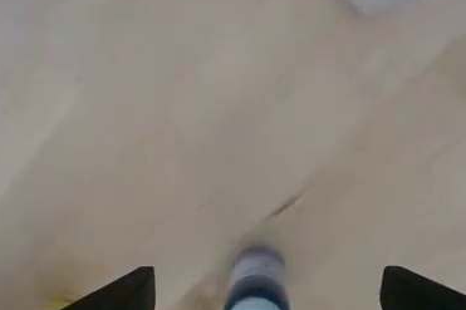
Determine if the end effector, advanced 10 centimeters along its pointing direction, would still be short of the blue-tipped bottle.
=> No.
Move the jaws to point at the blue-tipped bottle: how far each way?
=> Right 0.8 centimeters and down 5.0 centimeters.
